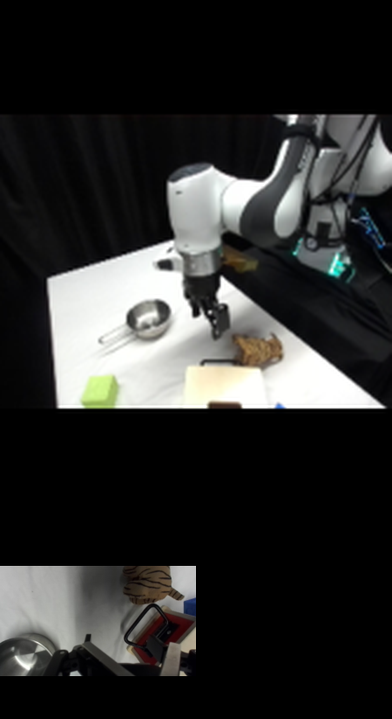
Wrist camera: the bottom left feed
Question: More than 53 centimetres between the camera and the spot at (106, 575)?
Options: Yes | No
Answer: No

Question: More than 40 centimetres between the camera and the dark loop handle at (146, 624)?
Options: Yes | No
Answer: No

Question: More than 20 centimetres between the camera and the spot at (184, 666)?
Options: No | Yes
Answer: No

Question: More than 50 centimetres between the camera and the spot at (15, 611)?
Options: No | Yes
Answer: No

